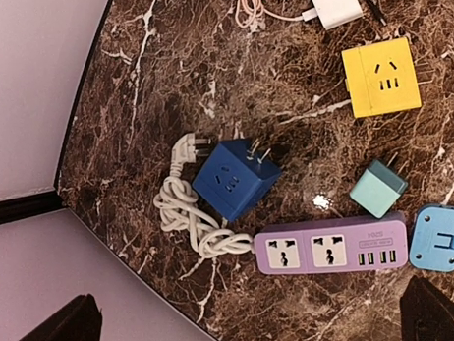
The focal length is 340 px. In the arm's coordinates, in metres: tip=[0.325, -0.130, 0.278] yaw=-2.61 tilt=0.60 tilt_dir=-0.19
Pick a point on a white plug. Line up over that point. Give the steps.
White plug: at (335, 3)
Spot straight below the gripper: (355, 181)
Offset right in the picture ≈ -0.008 m
Offset up in the picture ≈ 0.175 m
Picture right, in the arm's axes = (cos(yaw), sin(yaw)) = (cos(-2.61), sin(-2.61)) = (-0.862, -0.507)
Picture up, in the arm's axes = (-sin(yaw), cos(yaw)) = (0.507, -0.862)
Move = offset right * picture right + offset up * picture up = -0.008 * (-0.862, -0.507) + 0.175 * (0.507, -0.862) = (0.096, -0.147) m
New position = tip + move = (0.325, -0.130) + (0.096, -0.147) = (0.421, -0.277) m
Length of the move = sqrt(0.096^2 + (-0.147)^2) = 0.176 m
Lined up already (within 0.02 m)? 0.176 >= 0.02, so no
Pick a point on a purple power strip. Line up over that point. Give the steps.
Purple power strip: at (353, 244)
Spot straight below the gripper: (355, 181)
Offset right in the picture ≈ 0.005 m
Offset up in the picture ≈ -0.057 m
Picture right, in the arm's axes = (cos(yaw), sin(yaw)) = (cos(-2.61), sin(-2.61)) = (-0.862, -0.507)
Picture up, in the arm's axes = (-sin(yaw), cos(yaw)) = (0.507, -0.862)
Move = offset right * picture right + offset up * picture up = 0.005 * (-0.862, -0.507) + (-0.057) * (0.507, -0.862) = (-0.033, 0.047) m
New position = tip + move = (0.325, -0.130) + (-0.033, 0.047) = (0.292, -0.083) m
Length of the move = sqrt((-0.033)^2 + 0.047^2) = 0.057 m
Lined up already (within 0.02 m)? 0.057 >= 0.02, so no
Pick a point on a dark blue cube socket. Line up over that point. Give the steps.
Dark blue cube socket: at (233, 180)
Spot straight below the gripper: (355, 181)
Offset right in the picture ≈ -0.109 m
Offset up in the picture ≈ 0.006 m
Picture right, in the arm's axes = (cos(yaw), sin(yaw)) = (cos(-2.61), sin(-2.61)) = (-0.862, -0.507)
Picture up, in the arm's axes = (-sin(yaw), cos(yaw)) = (0.507, -0.862)
Move = offset right * picture right + offset up * picture up = -0.109 * (-0.862, -0.507) + 0.006 * (0.507, -0.862) = (0.097, 0.050) m
New position = tip + move = (0.325, -0.130) + (0.097, 0.050) = (0.422, -0.080) m
Length of the move = sqrt(0.097^2 + 0.050^2) = 0.109 m
Lined up already (within 0.02 m)? 0.109 >= 0.02, so no
